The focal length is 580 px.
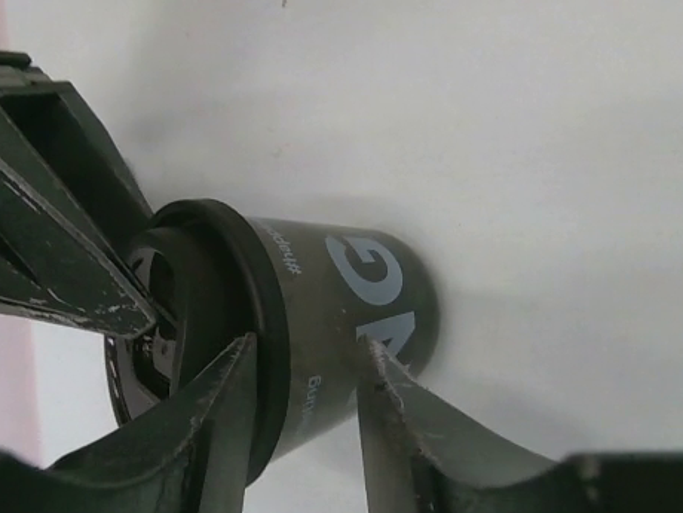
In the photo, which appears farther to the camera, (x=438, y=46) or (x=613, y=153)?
(x=438, y=46)

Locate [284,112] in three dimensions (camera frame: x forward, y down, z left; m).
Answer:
(0.281, -0.069, 0.028)

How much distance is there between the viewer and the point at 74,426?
0.557 m

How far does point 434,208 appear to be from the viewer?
8.77 inches

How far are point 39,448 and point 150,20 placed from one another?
537mm

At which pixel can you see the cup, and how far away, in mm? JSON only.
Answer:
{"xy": [349, 310], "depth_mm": 174}

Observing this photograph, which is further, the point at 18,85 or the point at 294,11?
the point at 294,11

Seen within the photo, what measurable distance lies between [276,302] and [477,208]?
0.304ft

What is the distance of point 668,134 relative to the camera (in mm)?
165

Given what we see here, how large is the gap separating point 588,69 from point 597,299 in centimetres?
6.9

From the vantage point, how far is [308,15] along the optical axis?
0.262 meters

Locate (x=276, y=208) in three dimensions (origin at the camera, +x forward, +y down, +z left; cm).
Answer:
(29.6, -2.4, 3.3)

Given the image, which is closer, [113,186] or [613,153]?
[613,153]

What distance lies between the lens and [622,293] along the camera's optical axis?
0.579 feet

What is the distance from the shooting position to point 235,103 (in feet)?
1.011

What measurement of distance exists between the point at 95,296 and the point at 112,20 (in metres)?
0.306

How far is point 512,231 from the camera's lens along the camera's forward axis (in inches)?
7.90

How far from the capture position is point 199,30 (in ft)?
1.066
